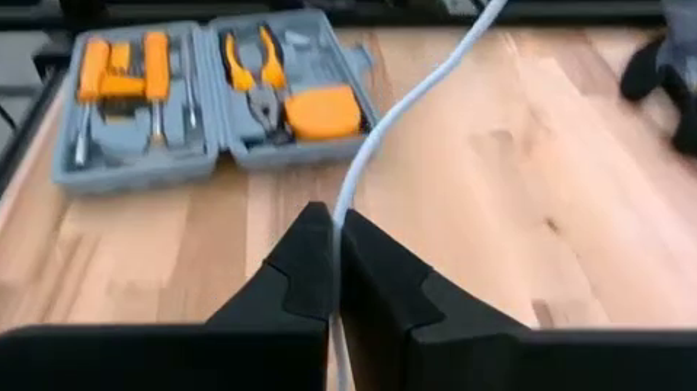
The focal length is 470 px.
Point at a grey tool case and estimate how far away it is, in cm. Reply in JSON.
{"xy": [133, 163], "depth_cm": 34.3}
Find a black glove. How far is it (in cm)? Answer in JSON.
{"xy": [683, 61], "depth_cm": 44.6}
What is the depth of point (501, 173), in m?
0.363
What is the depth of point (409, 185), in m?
0.354
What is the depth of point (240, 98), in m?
0.398
